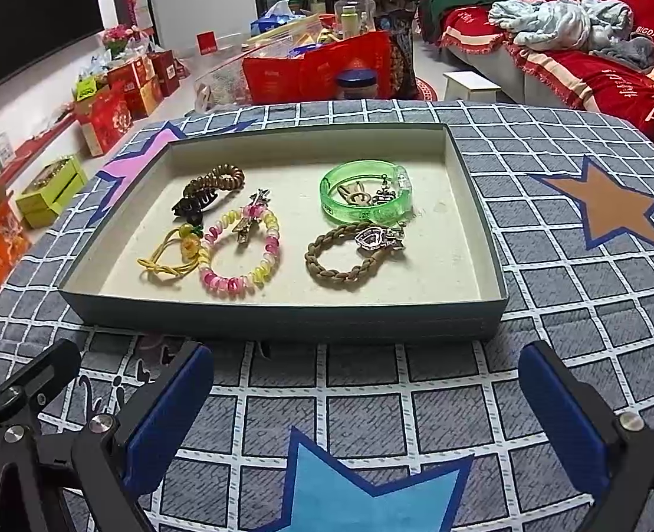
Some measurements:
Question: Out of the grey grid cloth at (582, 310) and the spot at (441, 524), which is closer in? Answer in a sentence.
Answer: Of the grey grid cloth at (582, 310) and the spot at (441, 524), the one in front from the camera's view is the spot at (441, 524).

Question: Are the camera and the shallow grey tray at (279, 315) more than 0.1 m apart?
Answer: Yes

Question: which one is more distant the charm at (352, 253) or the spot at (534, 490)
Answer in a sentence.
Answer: In terms of distance to the camera, between the charm at (352, 253) and the spot at (534, 490) the larger belongs to the charm at (352, 253).

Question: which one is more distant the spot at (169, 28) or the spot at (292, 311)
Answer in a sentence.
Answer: Looking at the spot at (169, 28) and the spot at (292, 311), the one further back is the spot at (169, 28).

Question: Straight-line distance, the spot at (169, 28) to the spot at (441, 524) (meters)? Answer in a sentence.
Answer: The Euclidean distance from the spot at (169, 28) to the spot at (441, 524) measures 5.131 m.

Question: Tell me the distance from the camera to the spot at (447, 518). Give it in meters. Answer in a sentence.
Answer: From the viewpoint of this photo, the spot at (447, 518) is 0.127 m away.

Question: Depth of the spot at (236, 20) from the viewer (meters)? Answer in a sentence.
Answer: The photo places the spot at (236, 20) at a depth of 3.743 m.

